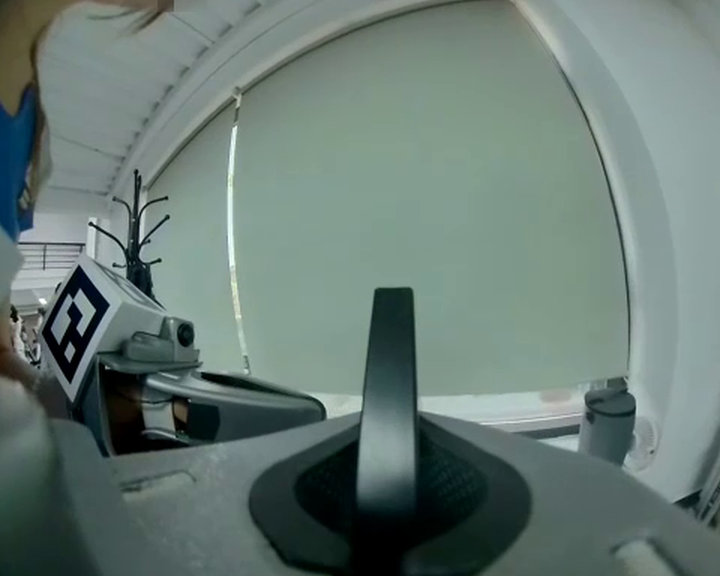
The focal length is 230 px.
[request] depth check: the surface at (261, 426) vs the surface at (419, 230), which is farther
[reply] surface at (419, 230)
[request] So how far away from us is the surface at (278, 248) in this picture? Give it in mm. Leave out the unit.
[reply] 1095
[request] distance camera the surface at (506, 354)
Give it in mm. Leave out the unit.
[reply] 673
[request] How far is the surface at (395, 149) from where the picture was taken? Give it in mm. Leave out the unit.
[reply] 831
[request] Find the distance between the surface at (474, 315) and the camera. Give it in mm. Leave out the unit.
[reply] 722
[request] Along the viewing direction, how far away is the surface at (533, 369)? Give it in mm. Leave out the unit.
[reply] 627
